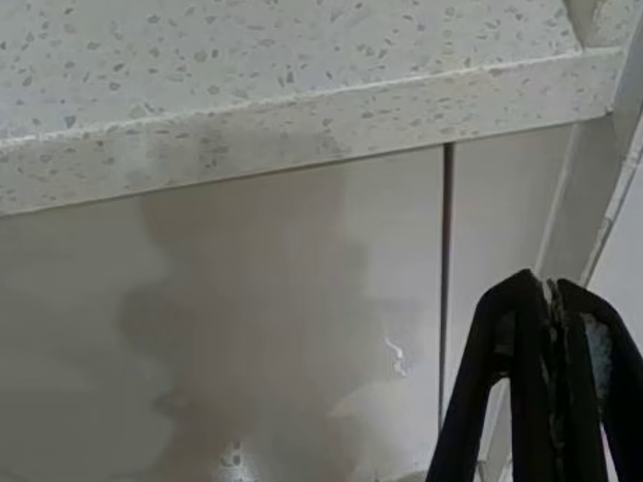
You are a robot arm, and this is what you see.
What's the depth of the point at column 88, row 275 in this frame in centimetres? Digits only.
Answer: 39.6
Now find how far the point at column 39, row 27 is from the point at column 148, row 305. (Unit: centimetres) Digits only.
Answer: 16.5
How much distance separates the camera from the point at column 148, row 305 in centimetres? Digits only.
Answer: 43.5
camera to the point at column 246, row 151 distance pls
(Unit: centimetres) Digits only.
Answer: 29.6
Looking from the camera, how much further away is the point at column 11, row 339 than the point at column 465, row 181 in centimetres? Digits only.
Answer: 9.1
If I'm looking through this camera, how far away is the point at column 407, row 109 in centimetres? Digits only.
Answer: 28.4
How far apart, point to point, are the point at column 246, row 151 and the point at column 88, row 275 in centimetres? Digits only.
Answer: 13.1
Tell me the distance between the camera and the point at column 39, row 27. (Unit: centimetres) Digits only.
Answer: 30.0
